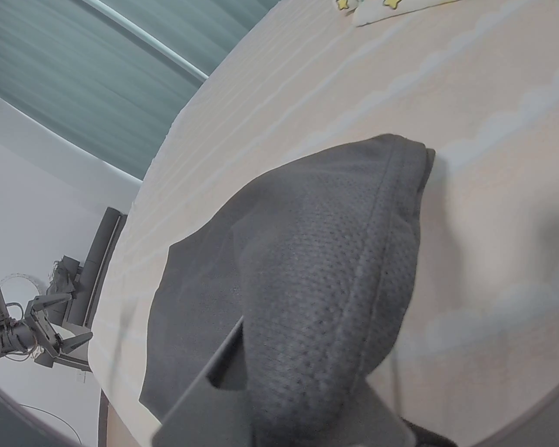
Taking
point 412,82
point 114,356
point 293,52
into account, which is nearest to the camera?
point 412,82

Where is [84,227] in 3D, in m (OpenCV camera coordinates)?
(-2.017, 0.114, 1.886)

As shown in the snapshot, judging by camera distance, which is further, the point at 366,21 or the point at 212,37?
the point at 212,37

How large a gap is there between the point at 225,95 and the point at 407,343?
0.595 meters

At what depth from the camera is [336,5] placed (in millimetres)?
215

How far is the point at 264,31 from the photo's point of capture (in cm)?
58.9

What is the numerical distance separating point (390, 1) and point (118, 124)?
2.299 metres

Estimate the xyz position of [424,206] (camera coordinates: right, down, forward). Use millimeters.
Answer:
(73, -7, 102)

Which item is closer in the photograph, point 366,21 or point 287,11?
point 366,21

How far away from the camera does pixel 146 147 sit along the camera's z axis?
75.86 inches

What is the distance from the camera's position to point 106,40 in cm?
99.7

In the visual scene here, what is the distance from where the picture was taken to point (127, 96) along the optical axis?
1427 mm

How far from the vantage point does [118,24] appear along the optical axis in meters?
0.927

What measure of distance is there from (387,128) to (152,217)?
1.868 ft

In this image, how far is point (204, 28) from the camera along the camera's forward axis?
41.92 inches

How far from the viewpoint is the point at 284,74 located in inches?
11.27

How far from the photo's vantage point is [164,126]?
1728mm

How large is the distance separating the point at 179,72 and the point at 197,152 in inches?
54.09

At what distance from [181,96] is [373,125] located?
183.2cm

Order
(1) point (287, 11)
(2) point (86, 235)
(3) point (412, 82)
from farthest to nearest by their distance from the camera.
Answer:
(2) point (86, 235) → (1) point (287, 11) → (3) point (412, 82)

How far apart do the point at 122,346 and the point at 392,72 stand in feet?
1.893

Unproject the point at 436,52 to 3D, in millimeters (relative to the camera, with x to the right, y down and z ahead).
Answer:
(117, -119, 113)

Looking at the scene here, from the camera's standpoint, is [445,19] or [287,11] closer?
[445,19]
